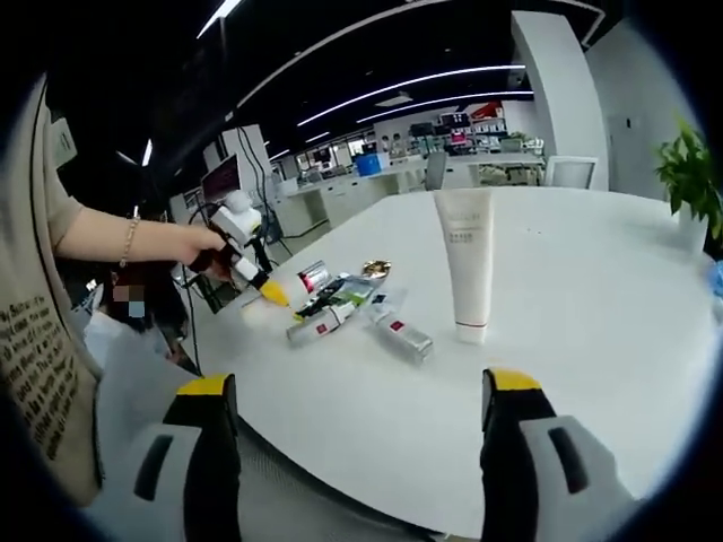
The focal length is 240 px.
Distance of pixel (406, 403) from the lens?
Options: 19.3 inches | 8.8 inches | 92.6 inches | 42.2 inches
8.8 inches
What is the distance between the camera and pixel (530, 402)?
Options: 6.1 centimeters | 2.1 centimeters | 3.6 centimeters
6.1 centimeters
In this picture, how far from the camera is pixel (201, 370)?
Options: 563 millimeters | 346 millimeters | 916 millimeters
346 millimeters
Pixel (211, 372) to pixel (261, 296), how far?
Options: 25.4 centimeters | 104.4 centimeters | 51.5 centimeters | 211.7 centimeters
25.4 centimeters
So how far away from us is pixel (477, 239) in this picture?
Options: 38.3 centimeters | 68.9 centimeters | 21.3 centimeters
21.3 centimeters
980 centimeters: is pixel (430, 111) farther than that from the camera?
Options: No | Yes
No
